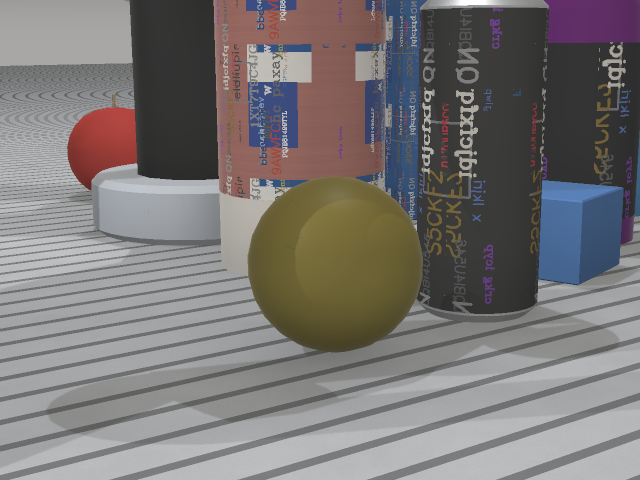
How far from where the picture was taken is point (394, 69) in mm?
619

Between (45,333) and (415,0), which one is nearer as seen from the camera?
(45,333)

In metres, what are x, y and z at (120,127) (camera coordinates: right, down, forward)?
(-0.147, -0.083, 0.707)

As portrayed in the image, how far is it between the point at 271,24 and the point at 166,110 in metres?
0.140

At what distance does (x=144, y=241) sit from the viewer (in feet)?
1.850

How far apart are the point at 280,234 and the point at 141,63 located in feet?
0.902

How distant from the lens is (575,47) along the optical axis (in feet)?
1.728

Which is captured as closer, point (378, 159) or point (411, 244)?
point (411, 244)

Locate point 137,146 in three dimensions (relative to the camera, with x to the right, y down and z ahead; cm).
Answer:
(-11.4, -5.8, 59.8)

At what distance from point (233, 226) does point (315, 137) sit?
0.065 m

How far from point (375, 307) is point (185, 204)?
238mm

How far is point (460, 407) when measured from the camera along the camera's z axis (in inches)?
12.25

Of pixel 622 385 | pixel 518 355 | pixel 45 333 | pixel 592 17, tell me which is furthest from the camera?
pixel 592 17

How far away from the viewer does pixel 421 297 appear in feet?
1.364

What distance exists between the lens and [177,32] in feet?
1.839

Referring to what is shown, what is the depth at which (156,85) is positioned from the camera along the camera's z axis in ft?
1.877

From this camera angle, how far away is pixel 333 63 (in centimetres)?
45.8
